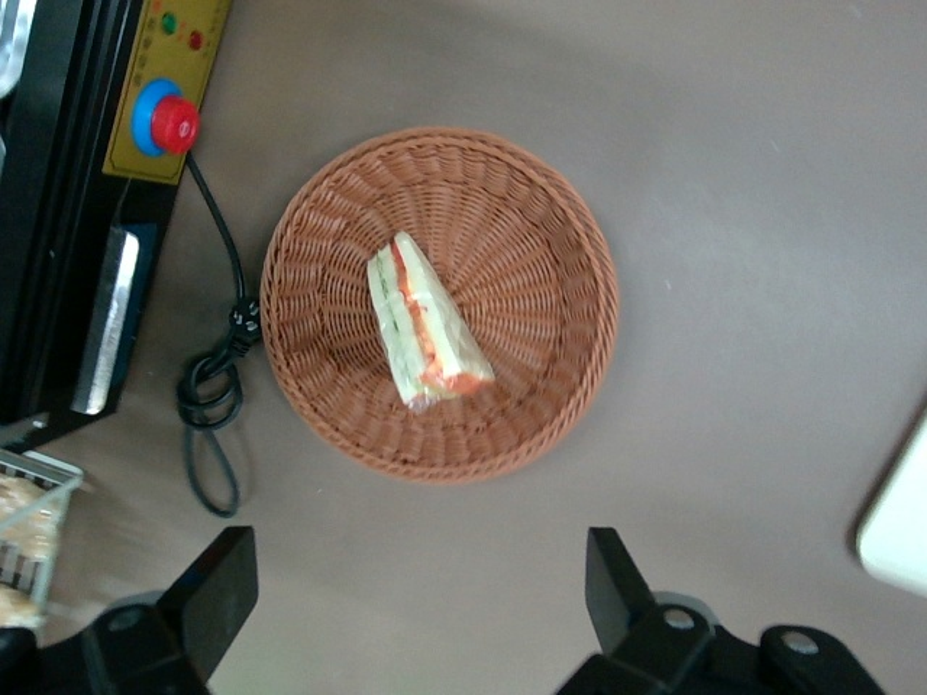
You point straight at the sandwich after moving 0.02 metres left and 0.03 metres up.
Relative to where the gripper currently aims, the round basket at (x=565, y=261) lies 0.10 metres right and 0.08 metres up.
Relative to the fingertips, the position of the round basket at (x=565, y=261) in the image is higher.
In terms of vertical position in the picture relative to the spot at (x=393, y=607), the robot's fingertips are further up.
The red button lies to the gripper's left.
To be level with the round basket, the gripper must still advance 0.33 metres.
